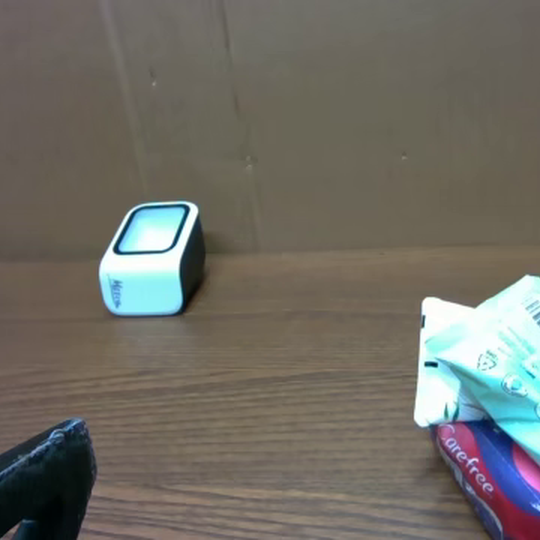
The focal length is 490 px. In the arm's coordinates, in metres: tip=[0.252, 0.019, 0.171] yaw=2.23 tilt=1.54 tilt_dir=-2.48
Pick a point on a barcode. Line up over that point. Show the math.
Barcode: pixel (537, 309)
Where the gripper would land: below the picture
Error right in the picture ≈ 0.108 m
Error up in the picture ≈ 0.157 m
Picture right, in the arm's axes = (cos(yaw), sin(yaw)) = (cos(2.23), sin(2.23)) = (-0.612, 0.790)
Picture up, in the arm's axes = (-sin(yaw), cos(yaw)) = (-0.790, -0.612)
Move = error right × picture right + error up × picture up = 0.108 × (-0.612, 0.790) + 0.157 × (-0.790, -0.612) = (-0.190, -0.011) m
New position = tip + move = (0.252, 0.019) + (-0.190, -0.011) = (0.062, 0.008) m
Distance to move = √((-0.190)² + (-0.011)²) = 0.190 m
Lined up to begin with (within 0.02 m)? 0.190 ≥ 0.02, so no
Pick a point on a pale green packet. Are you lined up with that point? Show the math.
Pale green packet: pixel (534, 368)
Where the gripper would land: below the picture
Error right in the picture ≈ 0.097 m
Error up in the picture ≈ 0.127 m
Picture right, in the arm's axes = (cos(yaw), sin(yaw)) = (cos(2.23), sin(2.23)) = (-0.612, 0.790)
Picture up, in the arm's axes = (-sin(yaw), cos(yaw)) = (-0.790, -0.612)
Move = error right × picture right + error up × picture up = 0.097 × (-0.612, 0.790) + 0.127 × (-0.790, -0.612) = (-0.160, -0.001) m
New position = tip + move = (0.252, 0.019) + (-0.160, -0.001) = (0.092, 0.018) m
Distance to move = √((-0.160)² + (-0.001)²) = 0.160 m
Lined up (within 0.02 m)? 0.160 ≥ 0.02, so no
